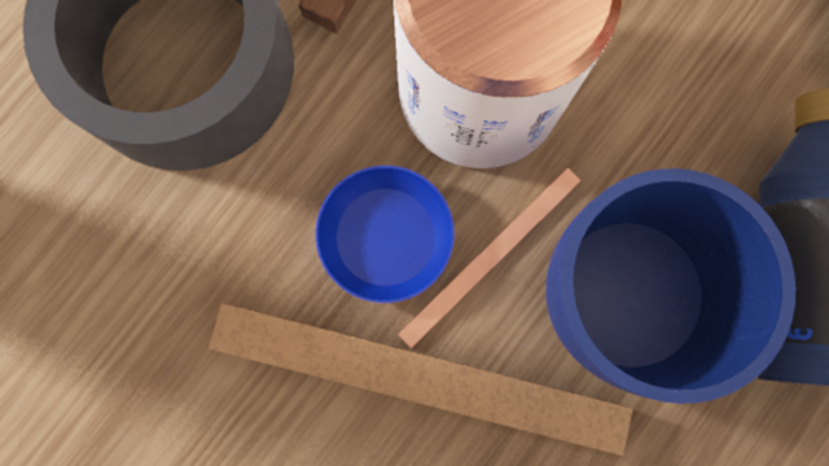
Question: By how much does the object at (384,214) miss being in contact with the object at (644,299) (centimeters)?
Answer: 4

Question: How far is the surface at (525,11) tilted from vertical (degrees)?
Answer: 90

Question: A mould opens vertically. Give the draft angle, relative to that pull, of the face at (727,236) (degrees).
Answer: 4

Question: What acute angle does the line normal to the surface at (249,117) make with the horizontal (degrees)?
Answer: 0

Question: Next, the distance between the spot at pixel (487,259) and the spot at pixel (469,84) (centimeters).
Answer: 11

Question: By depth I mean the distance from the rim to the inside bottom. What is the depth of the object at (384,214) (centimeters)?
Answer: 1

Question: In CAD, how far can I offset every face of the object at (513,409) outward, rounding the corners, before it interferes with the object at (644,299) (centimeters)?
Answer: 1

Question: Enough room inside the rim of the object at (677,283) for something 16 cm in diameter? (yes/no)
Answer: no

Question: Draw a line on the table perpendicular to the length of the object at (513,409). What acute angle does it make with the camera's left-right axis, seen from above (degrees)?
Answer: 76

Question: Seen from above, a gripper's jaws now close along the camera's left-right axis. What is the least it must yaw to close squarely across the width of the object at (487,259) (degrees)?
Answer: 45

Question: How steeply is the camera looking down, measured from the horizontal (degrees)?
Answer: 82

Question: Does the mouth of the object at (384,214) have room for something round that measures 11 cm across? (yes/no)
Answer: no

